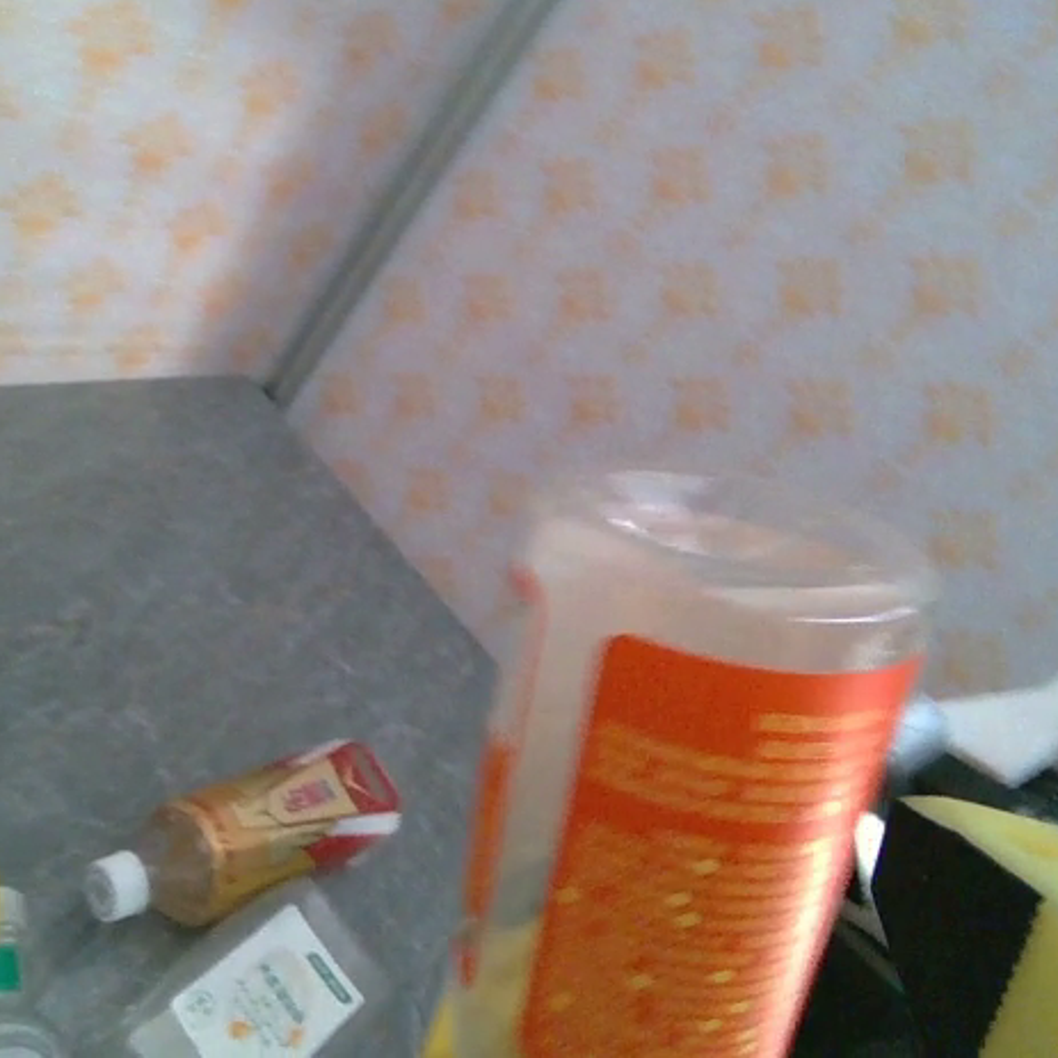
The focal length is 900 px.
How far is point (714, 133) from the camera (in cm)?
71.2
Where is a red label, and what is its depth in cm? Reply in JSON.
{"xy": [727, 778], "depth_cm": 11.4}
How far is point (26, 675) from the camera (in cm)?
53.6
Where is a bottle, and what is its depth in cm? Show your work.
Position in the image: (234, 839)
Opposite edges: (89, 905), (384, 775)
Apparent size = √((384 − 89)² + (905 − 775)²) = 322 px
Actual size ≈ 18.2 cm
Depth = focal length × actual size ÷ apparent size = 900 × 18.2 ÷ 322 = 50.9 cm
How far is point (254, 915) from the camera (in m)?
0.46
